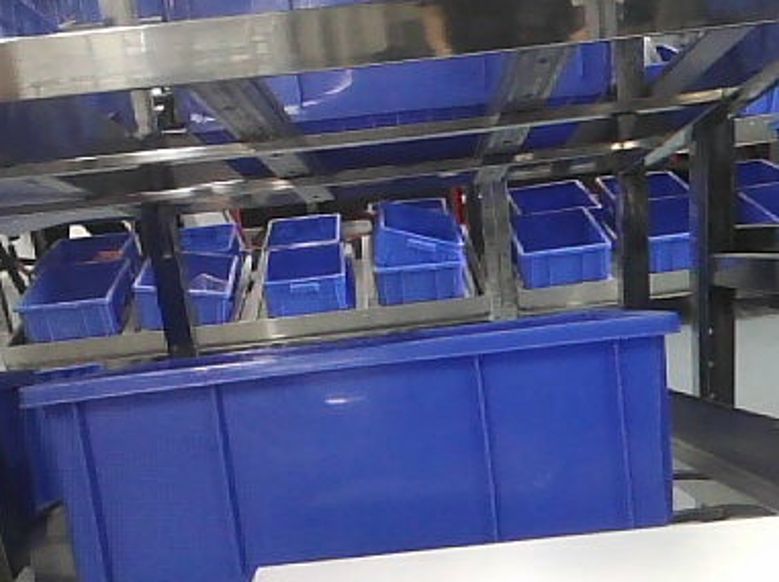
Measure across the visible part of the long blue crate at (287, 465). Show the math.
Actual size ≈ 44.0 cm
Edges: (67, 498), (666, 411)
Apparent size = √((666 - 67)² + (498 - 411)²) = 605 px
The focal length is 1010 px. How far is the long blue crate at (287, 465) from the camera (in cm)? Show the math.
Depth = focal length · actual size / apparent size = 1010 · 44.0 / 605 = 73.5 cm
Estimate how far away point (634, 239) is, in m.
1.415
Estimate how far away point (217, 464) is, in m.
0.729
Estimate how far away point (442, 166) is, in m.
1.190
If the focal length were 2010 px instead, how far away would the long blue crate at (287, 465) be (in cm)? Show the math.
Depth = focal length · actual size / apparent size = 2010 · 44.0 / 605 = 146.2 cm
